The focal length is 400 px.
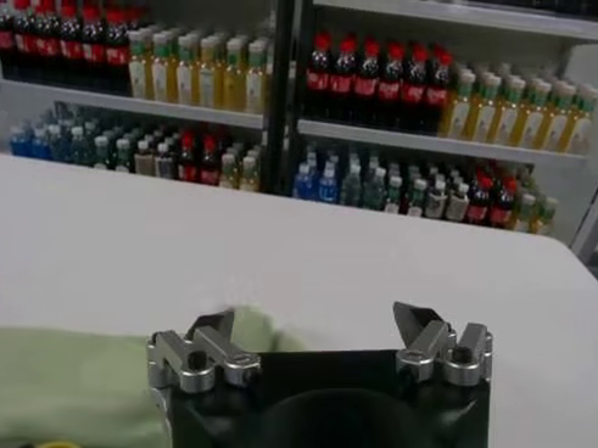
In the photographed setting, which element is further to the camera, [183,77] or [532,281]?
[183,77]

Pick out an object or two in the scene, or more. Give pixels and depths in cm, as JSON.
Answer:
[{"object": "green fabric", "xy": [34, 379], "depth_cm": 28.3}]

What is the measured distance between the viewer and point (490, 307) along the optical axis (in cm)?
40.2

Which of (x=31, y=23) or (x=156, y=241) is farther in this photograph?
(x=31, y=23)

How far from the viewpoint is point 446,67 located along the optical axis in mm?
1144

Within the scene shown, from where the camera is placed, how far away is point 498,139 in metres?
1.199

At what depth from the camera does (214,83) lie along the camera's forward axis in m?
1.230

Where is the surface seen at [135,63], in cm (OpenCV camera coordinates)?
(-49.8, -48.8, 122.3)

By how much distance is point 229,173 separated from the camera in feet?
4.400

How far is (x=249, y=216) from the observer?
1.657ft

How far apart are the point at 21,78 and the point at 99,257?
1.219 metres

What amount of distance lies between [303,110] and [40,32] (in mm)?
825

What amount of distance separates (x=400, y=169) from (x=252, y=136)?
0.552m

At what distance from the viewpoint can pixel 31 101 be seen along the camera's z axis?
56.89 inches

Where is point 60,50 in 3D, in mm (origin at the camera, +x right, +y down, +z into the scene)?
(-731, -531, 1227)

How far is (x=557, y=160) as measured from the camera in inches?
46.11

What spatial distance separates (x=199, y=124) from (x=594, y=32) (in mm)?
1240

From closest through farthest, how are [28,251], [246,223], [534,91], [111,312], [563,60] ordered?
[111,312], [28,251], [246,223], [534,91], [563,60]
